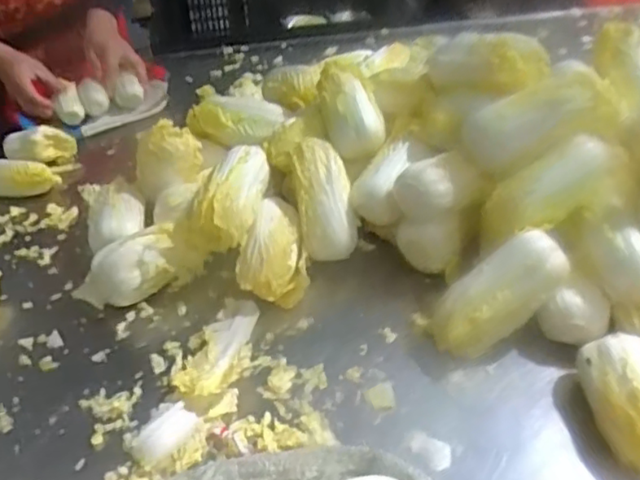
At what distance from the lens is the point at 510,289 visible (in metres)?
0.633

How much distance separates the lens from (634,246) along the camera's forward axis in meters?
0.625

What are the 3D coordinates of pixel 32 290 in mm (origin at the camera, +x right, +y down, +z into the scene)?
(-358, 63, 781)

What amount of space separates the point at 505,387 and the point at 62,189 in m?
0.684

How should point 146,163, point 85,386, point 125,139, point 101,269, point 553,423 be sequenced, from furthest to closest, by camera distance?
1. point 125,139
2. point 146,163
3. point 101,269
4. point 85,386
5. point 553,423

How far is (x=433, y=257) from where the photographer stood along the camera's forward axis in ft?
2.409

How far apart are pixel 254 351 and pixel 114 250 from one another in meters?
0.211

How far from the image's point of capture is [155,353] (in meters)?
0.683

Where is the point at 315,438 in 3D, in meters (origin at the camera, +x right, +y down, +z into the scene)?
(-0.004, 0.187, 0.591)

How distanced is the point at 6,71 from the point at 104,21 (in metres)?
0.188

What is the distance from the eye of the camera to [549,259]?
628 millimetres

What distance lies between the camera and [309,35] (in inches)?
52.60

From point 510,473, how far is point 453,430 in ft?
0.210

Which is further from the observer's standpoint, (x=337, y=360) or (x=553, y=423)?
(x=337, y=360)

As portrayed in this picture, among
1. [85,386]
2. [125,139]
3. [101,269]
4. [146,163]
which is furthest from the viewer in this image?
[125,139]

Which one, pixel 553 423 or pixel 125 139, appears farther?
pixel 125 139

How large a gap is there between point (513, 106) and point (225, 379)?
1.367ft

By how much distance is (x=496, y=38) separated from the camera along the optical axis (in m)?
0.712

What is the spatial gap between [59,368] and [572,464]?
0.523m

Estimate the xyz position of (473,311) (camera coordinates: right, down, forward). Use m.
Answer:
(0.155, 0.072, 0.636)

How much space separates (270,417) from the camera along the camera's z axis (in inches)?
24.15

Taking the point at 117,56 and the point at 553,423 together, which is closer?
the point at 553,423

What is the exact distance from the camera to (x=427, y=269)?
0.744 meters
